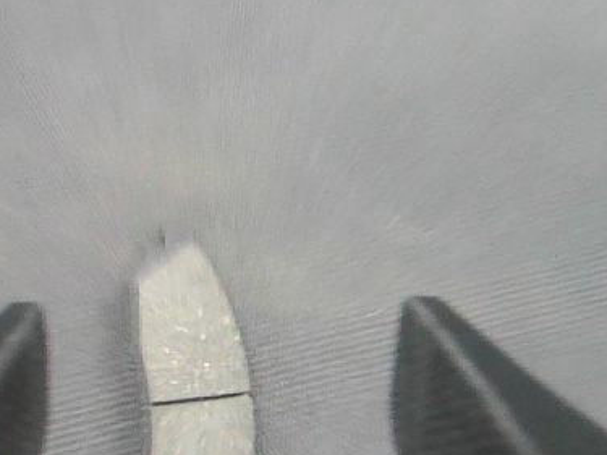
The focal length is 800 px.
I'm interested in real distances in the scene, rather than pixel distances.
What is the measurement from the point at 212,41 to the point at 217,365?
128mm

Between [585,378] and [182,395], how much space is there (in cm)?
15.4

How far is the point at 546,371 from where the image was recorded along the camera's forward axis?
31.5 centimetres

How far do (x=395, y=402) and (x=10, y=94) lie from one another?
0.22 metres

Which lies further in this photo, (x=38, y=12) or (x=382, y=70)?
(x=382, y=70)

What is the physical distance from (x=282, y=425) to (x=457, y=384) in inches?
7.60

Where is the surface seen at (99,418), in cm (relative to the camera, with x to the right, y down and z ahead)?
(-6.8, 6.3, 26.7)

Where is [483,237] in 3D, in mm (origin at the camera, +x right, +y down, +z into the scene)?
(70, 3, 323)

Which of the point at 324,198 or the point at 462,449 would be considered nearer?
the point at 462,449

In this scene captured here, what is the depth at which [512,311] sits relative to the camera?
1.043 feet

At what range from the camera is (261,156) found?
0.31 metres

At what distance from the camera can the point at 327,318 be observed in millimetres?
297

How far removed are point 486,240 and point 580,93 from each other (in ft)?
0.28

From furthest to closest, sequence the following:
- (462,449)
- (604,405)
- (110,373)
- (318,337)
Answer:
(604,405), (318,337), (110,373), (462,449)

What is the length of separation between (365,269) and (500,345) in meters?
0.06

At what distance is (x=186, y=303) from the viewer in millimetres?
273

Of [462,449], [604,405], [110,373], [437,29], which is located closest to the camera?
[462,449]

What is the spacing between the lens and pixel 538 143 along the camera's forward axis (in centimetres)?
34.2

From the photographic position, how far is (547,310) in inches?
12.68

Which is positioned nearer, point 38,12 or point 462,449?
point 462,449

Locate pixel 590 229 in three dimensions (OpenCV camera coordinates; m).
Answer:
(0.114, 0.000, 0.336)

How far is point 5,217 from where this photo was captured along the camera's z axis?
273 mm

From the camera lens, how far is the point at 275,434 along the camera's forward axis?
0.925 feet
